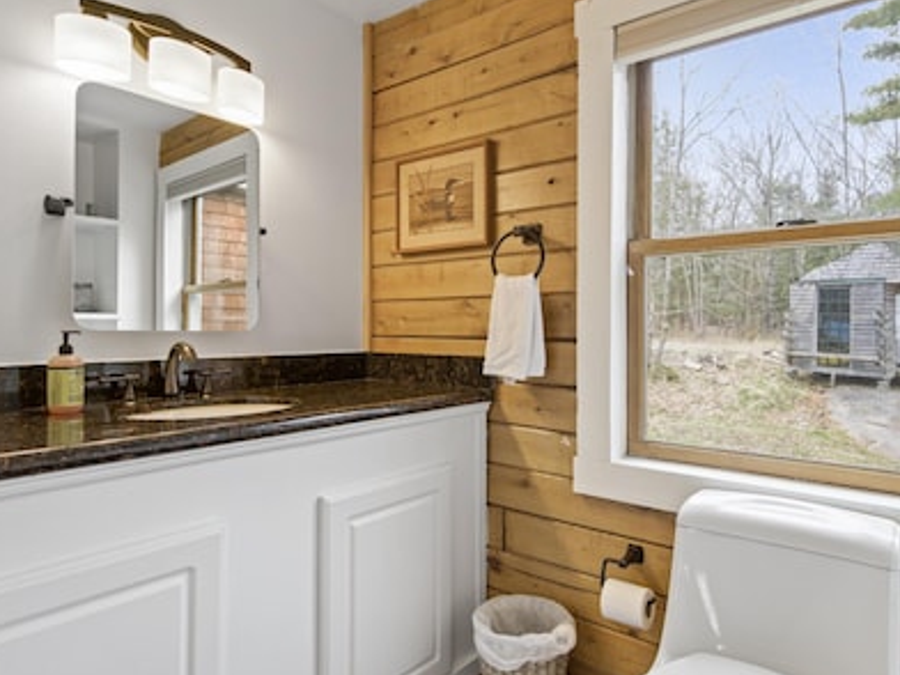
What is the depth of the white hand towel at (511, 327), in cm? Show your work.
Opposite edges: (517, 275), (514, 382)
Real size ≈ 31.0 cm
Size in pixels = √((517 - 514)² + (382 - 275)²) = 107 px
Focal length ≈ 610 px
Depth = focal length · real size / size in pixels = 610 · 31.0 / 107 = 176.7 cm
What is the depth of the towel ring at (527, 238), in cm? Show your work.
Opposite edges: (489, 252), (547, 252)
Real size ≈ 17.2 cm
Size in pixels = 547 - 489 = 58 px
Depth = focal length · real size / size in pixels = 610 · 17.2 / 58 = 180.9 cm
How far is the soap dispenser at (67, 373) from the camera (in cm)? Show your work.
Opposite edges: (65, 330), (65, 417)
Real size ≈ 19.9 cm
Size in pixels = 417 - 330 = 87 px
Depth = focal length · real size / size in pixels = 610 · 19.9 / 87 = 139.5 cm
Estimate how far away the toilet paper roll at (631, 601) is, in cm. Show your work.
Opposite edges: (599, 596), (654, 612)
Real size ≈ 14.5 cm
Size in pixels = √((654 - 599)² + (612 - 596)²) = 57 px
Depth = focal length · real size / size in pixels = 610 · 14.5 / 57 = 155.2 cm
